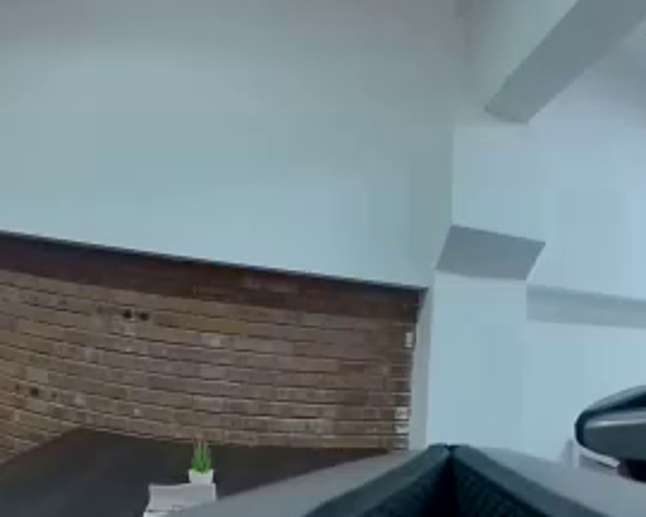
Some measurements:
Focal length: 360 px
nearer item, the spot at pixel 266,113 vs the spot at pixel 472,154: The spot at pixel 472,154
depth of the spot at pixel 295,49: 5.0 ft
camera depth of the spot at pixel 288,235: 4.5 ft
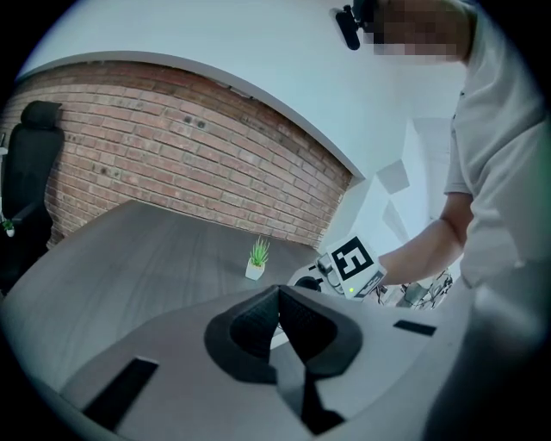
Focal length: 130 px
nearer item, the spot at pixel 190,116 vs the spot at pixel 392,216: The spot at pixel 190,116
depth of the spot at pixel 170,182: 1.7 ft
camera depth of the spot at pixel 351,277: 0.5 ft
